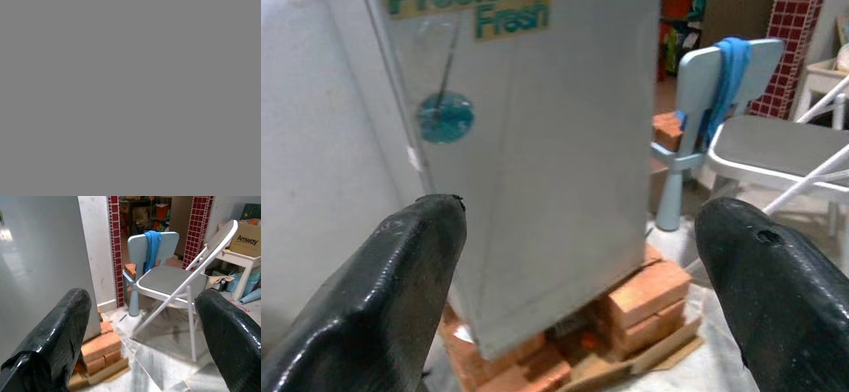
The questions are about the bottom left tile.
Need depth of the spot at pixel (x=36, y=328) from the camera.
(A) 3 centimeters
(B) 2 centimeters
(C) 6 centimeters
C
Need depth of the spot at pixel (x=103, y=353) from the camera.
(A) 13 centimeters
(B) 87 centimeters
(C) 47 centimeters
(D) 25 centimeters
B
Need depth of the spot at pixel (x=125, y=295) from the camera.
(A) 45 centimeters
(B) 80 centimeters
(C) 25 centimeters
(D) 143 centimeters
D
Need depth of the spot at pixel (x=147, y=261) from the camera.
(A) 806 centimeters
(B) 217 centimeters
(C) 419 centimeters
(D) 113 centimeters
D
